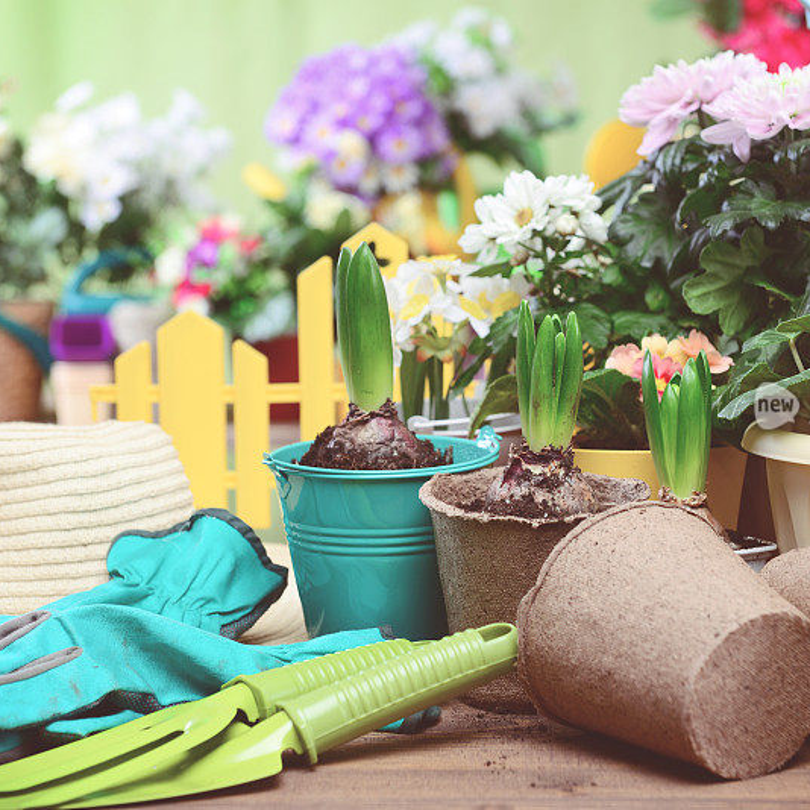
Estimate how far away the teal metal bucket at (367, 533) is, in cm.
81.3
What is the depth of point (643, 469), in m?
0.899
